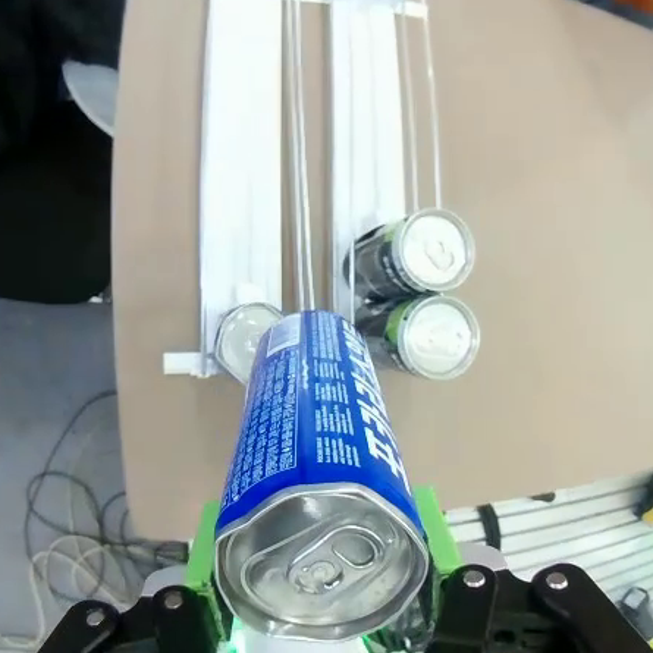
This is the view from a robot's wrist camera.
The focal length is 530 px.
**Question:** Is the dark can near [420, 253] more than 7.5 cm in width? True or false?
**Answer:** false

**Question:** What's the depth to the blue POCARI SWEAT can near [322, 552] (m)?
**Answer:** I'd say 0.112 m.

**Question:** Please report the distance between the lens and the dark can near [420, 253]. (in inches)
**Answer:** Approximately 13.0 in.

